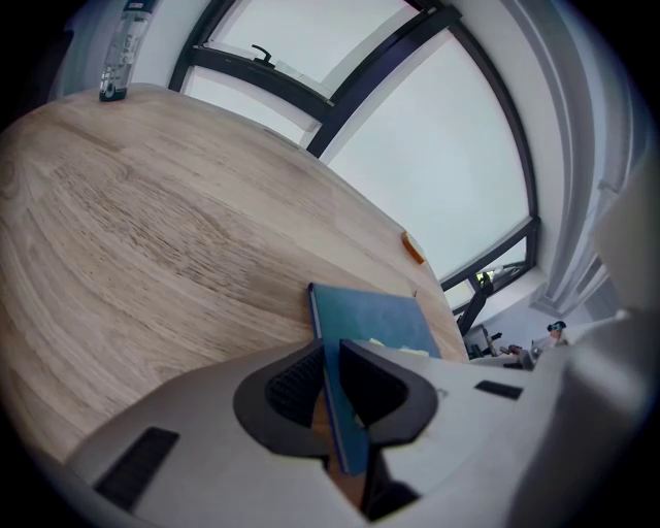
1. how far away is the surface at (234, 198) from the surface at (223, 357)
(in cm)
14.4
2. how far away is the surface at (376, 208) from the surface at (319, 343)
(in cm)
51.1
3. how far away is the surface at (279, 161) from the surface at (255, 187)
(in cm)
13.8
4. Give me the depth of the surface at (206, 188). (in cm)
12.2
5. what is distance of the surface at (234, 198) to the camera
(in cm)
13.9
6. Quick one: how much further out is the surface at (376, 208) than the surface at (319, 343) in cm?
41.4
